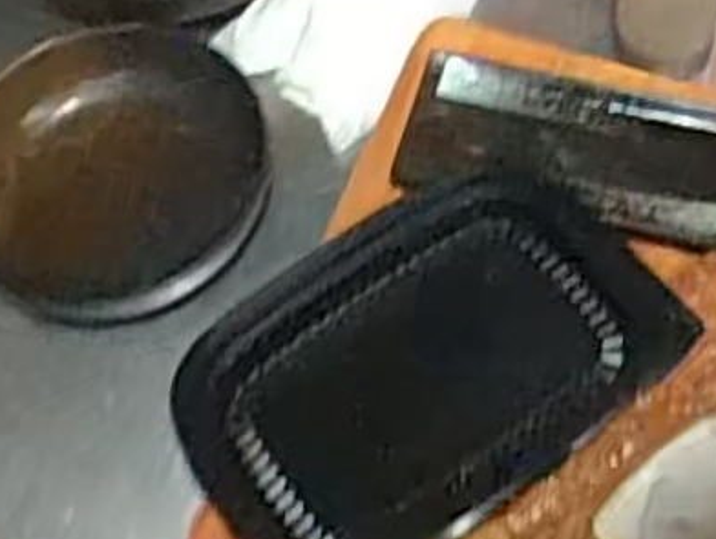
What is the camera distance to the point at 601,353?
0.682m

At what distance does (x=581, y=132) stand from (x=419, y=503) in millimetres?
241

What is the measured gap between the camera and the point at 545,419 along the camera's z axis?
676 mm

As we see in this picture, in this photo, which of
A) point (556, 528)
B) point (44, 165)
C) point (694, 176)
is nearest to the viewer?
point (556, 528)

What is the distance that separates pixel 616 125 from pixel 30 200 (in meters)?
0.367

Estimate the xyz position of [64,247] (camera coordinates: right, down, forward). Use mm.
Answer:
(-185, -14, 817)

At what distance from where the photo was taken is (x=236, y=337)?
2.305 ft

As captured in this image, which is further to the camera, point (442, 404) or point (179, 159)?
point (179, 159)

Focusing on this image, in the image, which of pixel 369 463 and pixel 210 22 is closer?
pixel 369 463

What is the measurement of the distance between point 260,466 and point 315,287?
0.102 metres

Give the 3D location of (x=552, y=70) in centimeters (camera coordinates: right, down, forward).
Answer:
(11.7, -12.0, 75.8)

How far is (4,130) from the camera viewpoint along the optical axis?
0.832 metres

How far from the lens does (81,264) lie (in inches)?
32.24

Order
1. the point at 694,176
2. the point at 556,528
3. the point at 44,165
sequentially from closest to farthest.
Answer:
the point at 556,528 < the point at 694,176 < the point at 44,165

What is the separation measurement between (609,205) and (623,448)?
0.145 metres

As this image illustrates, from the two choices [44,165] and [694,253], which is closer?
[694,253]

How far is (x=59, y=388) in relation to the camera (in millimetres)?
777

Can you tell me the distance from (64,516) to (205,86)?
281 millimetres

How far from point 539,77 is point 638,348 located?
0.178 meters

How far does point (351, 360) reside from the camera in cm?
69.9

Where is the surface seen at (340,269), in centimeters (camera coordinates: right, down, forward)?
(-1.0, 0.0, 71.1)

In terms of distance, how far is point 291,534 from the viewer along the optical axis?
66.5 centimetres

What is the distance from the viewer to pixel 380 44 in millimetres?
853
